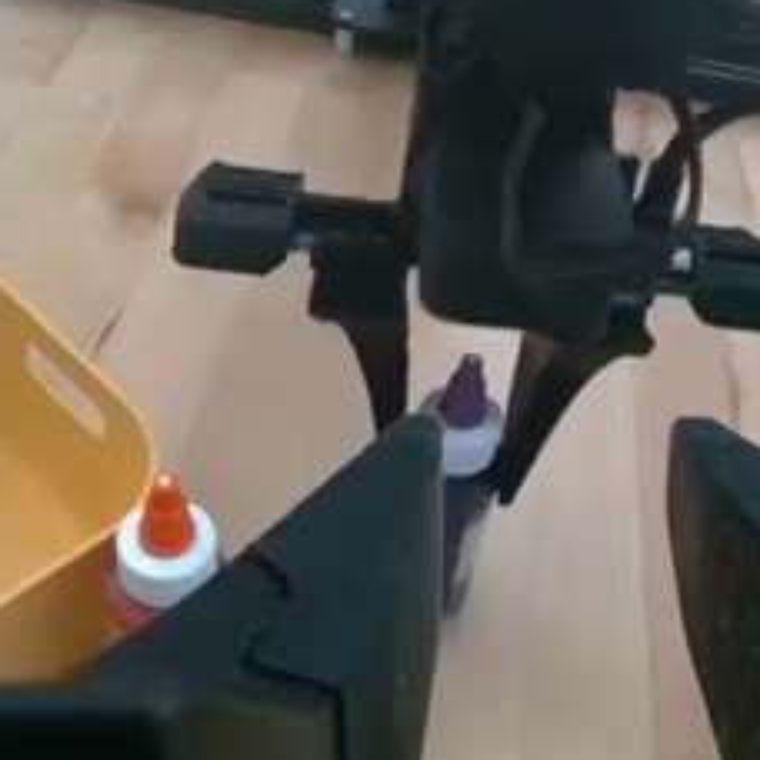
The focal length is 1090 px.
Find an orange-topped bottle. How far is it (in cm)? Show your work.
Position in the image: (168, 558)
Edge pixels: (108, 594), (202, 509)
Apparent span = √((202 - 108)² + (594 - 509)²) = 127 px
Real span ≈ 3.5 cm
Depth = focal length · real span / apparent span = 1090 · 3.5 / 127 = 30.0 cm
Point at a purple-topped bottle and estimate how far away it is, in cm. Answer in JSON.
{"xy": [471, 425], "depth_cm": 34.2}
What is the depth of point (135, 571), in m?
0.290
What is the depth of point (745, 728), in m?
0.084
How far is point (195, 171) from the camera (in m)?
0.572
